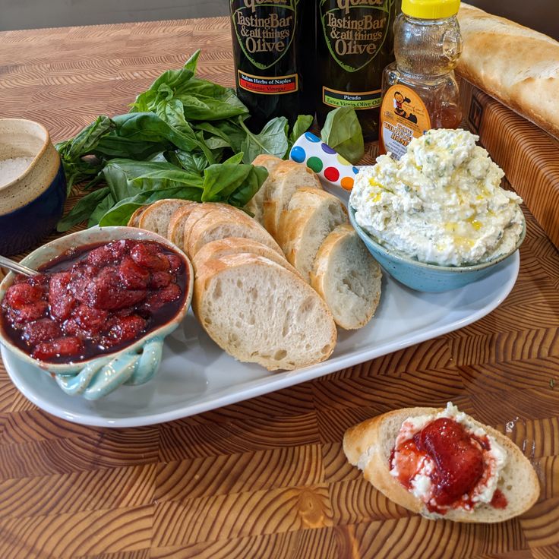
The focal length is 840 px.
depth reading for the blue and white ceramic bowl at column 427, row 271 (millimetres): 495
depth reading for the baguette slice at column 377, row 470 (millimetres): 448
the red strawberry piece at column 451, row 459 overall length (millimetres): 42
